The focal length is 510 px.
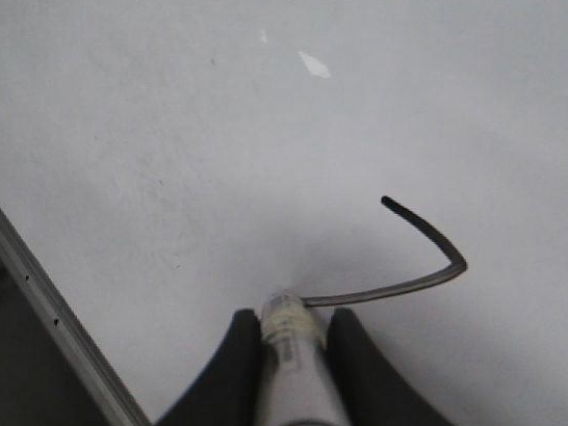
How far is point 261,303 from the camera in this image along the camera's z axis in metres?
0.205

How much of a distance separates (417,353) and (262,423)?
0.114 metres

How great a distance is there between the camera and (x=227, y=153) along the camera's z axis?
207mm

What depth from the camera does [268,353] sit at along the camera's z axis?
0.102 meters

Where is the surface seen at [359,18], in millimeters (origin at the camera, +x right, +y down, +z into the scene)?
(26, -67, 175)

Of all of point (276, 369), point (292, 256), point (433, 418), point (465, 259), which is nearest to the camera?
point (433, 418)

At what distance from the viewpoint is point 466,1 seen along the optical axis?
6.20 inches

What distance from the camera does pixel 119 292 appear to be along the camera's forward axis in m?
0.245

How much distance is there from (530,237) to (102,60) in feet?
0.655

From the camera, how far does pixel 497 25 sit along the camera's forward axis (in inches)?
6.04

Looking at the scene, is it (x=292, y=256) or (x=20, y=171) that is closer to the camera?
(x=292, y=256)

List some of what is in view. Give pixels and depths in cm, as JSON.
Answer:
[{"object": "white marker", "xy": [294, 366], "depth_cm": 9.4}, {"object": "dark hooked stroke", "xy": [443, 242], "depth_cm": 16.5}]

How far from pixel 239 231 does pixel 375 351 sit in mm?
121

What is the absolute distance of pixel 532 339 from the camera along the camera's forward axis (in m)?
0.154

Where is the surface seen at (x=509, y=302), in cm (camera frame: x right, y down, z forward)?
(7.0, 2.8, 15.7)

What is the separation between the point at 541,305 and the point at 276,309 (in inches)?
3.47

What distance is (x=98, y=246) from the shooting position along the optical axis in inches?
9.90

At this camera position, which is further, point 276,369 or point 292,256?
point 292,256
